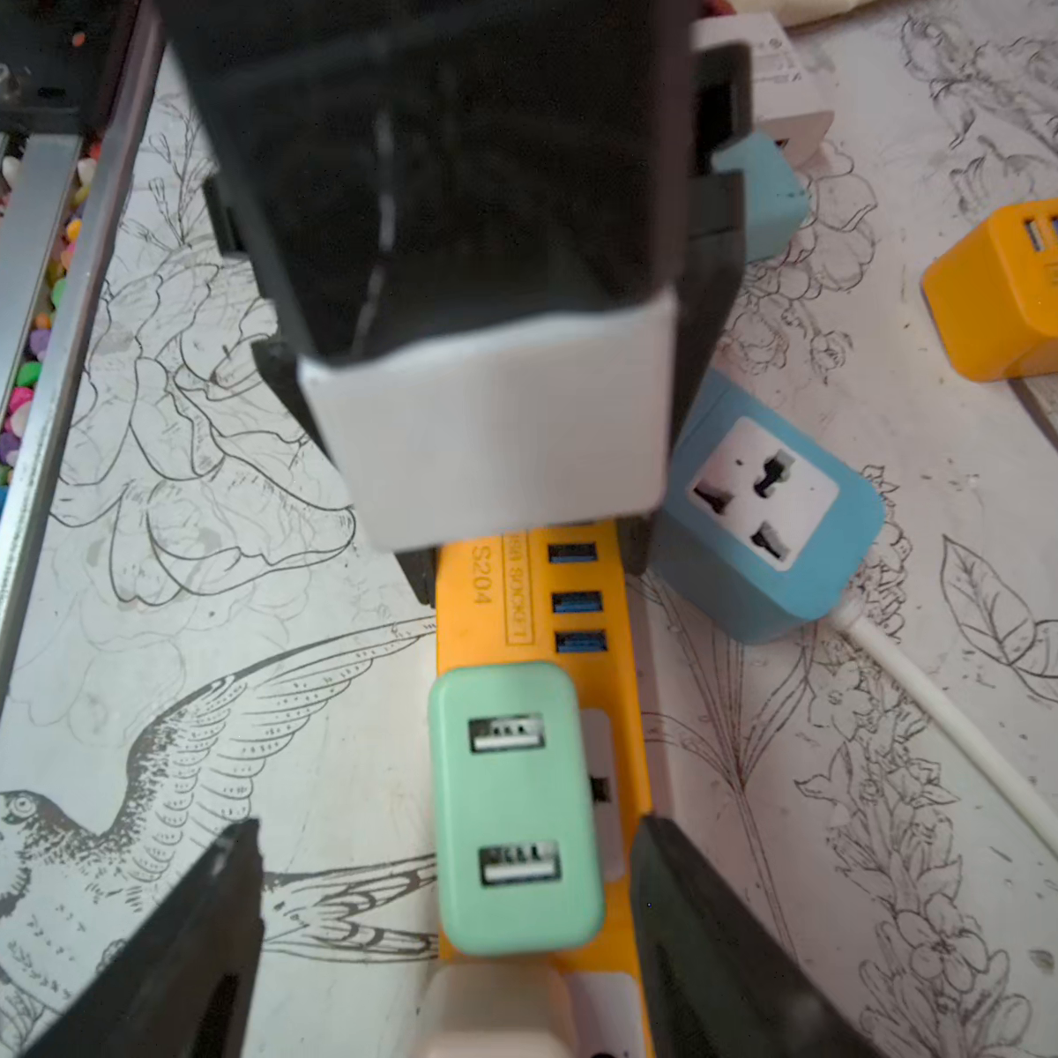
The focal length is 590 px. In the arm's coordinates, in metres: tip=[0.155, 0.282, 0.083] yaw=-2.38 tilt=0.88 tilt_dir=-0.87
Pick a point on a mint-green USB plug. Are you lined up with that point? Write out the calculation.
Mint-green USB plug: pixel (509, 804)
Where the gripper would land, going straight down: (452, 859)
Error right in the image ≈ 0.009 m
Error up in the image ≈ 0.007 m
Image right, in the arm's axes = (cos(yaw), sin(yaw)) = (cos(-2.38), sin(-2.38)) = (-0.724, -0.690)
Image up, in the arm's axes = (-sin(yaw), cos(yaw)) = (0.690, -0.724)
Move = error right · image right + error up · image up = 0.009 · (-0.724, -0.690) + 0.007 · (0.690, -0.724) = (-0.002, -0.011) m
Target = tip + move = (0.155, 0.282) + (-0.002, -0.011) = (0.153, 0.271) m
Distance to move = √((-0.002)² + (-0.011)²) = 0.011 m
Lined up (within 0.02 m)? 0.011 < 0.02, so yes
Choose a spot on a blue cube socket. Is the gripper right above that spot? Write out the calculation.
Blue cube socket: pixel (769, 504)
Where the gripper would land, going straight down: (452, 859)
Error right in the image ≈ 0.091 m
Error up in the image ≈ 0.079 m
Image right, in the arm's axes = (cos(yaw), sin(yaw)) = (cos(-2.38), sin(-2.38)) = (-0.724, -0.690)
Image up, in the arm's axes = (-sin(yaw), cos(yaw)) = (0.690, -0.724)
Move = error right · image right + error up · image up = 0.091 · (-0.724, -0.690) + 0.079 · (0.690, -0.724) = (-0.011, -0.120) m
Target = tip + move = (0.155, 0.282) + (-0.011, -0.120) = (0.144, 0.162) m
Distance to move = √((-0.011)² + (-0.120)²) = 0.121 m
Lined up (within 0.02 m)? 0.121 ≥ 0.02, so no
